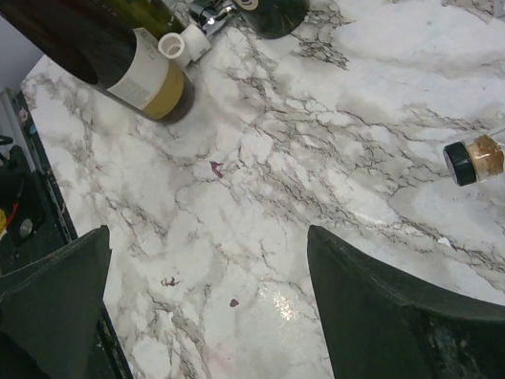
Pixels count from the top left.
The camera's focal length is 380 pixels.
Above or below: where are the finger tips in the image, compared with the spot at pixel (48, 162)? below
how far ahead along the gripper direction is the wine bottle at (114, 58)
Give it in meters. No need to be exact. 0.25
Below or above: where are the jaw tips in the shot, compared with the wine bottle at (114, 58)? below
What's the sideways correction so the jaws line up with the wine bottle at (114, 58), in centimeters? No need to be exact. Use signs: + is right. -10
